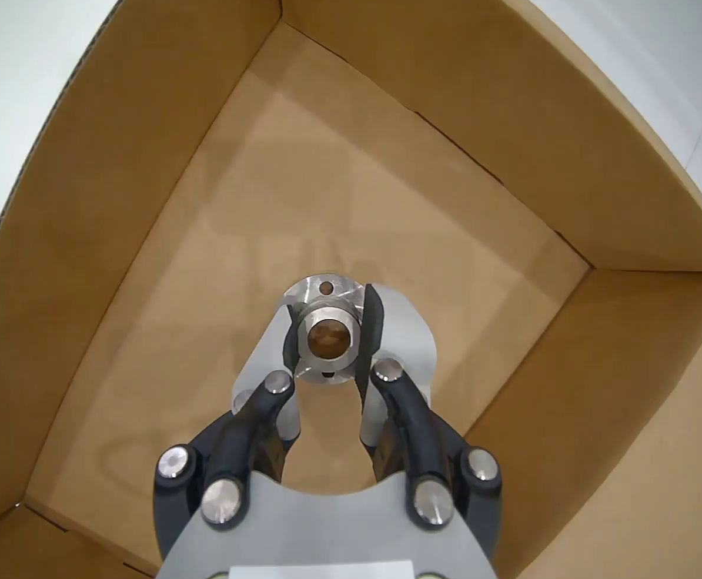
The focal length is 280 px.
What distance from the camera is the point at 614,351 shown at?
116mm

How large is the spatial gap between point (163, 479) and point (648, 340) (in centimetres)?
16.8

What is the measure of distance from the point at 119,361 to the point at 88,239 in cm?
7.1

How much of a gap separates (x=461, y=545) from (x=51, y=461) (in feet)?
0.704

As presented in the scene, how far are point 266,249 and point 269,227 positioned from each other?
0.034ft

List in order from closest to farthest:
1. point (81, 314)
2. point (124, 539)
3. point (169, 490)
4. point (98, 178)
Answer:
1. point (169, 490)
2. point (98, 178)
3. point (81, 314)
4. point (124, 539)

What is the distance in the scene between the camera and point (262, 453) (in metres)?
0.072

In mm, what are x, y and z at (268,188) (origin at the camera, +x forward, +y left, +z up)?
(130, 39, 46)

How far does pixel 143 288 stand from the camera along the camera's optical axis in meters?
0.132

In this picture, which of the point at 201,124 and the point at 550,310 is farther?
the point at 550,310

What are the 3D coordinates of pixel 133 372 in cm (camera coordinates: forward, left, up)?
(13.8, 11.1, -4.3)

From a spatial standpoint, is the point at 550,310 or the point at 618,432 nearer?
the point at 618,432

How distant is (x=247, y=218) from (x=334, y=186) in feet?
0.141

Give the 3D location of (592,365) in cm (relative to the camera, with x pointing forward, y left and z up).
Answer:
(12.1, -10.3, -3.3)

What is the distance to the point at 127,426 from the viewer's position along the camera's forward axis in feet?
0.464

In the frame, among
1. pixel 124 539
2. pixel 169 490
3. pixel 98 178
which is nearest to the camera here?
pixel 169 490

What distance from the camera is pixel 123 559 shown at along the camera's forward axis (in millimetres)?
152

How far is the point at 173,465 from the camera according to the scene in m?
0.065

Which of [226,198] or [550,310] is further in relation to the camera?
[550,310]

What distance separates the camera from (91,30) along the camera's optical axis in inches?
4.49

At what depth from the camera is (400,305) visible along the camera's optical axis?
10.5 cm

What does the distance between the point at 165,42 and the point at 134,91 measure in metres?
0.017

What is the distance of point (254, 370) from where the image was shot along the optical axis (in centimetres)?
9.0
